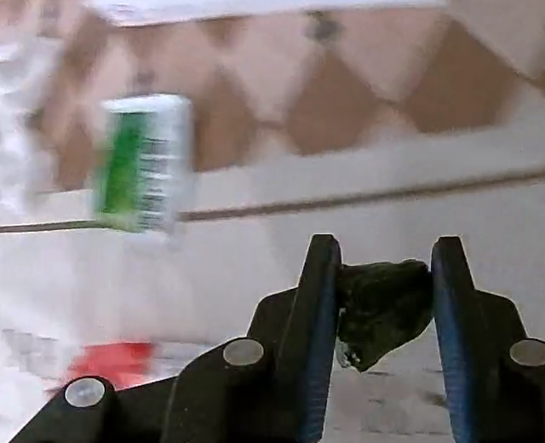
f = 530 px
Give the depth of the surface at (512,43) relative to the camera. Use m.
About 0.193 m.
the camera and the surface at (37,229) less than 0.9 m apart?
Yes
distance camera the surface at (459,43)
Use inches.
The depth is 8.1 in.
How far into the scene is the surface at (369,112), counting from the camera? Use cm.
Roughly 22.5 cm from the viewpoint.
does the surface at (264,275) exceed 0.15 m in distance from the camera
Yes
